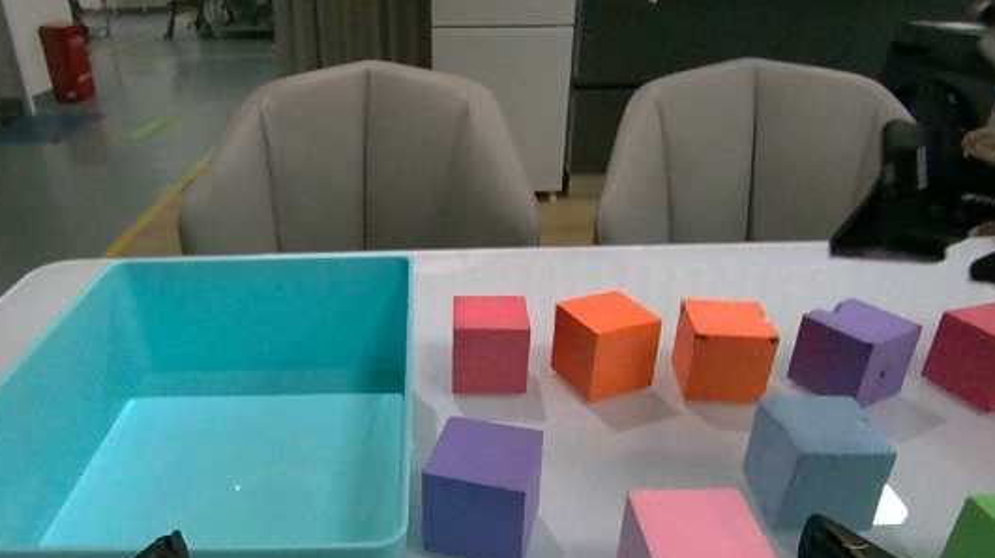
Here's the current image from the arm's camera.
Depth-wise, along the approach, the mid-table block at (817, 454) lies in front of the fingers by 26 cm.
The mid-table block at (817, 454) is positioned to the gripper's right.
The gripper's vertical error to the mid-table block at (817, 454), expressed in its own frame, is 19 cm down.
